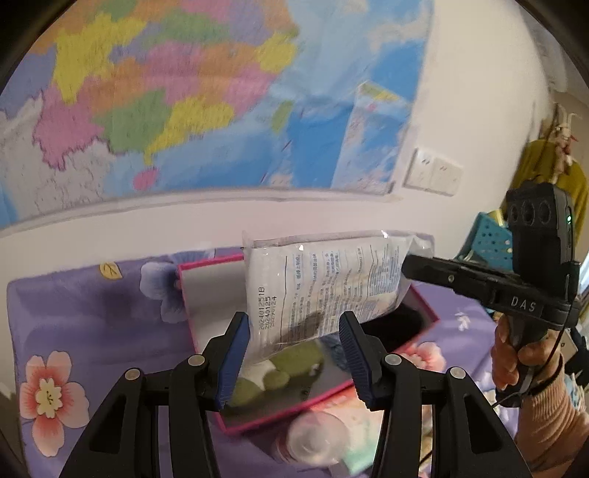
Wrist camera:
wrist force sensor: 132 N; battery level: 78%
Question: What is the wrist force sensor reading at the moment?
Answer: The wrist force sensor reads 132 N.

Question: Is the large colourful wall map at [184, 92] or is the white socket plate at [434, 171] the farther one from the camera? Answer in JSON.
Answer: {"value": "white socket plate"}

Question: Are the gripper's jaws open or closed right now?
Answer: The gripper is open, with a clear gap between its two black jaws.

Question: What's the distance between the white socket plate at [434, 171] and the large colourful wall map at [184, 92]? I need it in mm. Answer in JSON.
Answer: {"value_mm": 502}

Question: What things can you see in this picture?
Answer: I can see a colourful map, a white wall plate, a pink-edged box, a white plastic package with printed text, a flowered purple cloth, a clear rounded object, and a hand holding a black gripper device.

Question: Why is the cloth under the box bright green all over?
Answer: It isn't green; the cloth is purple with a flower pattern.

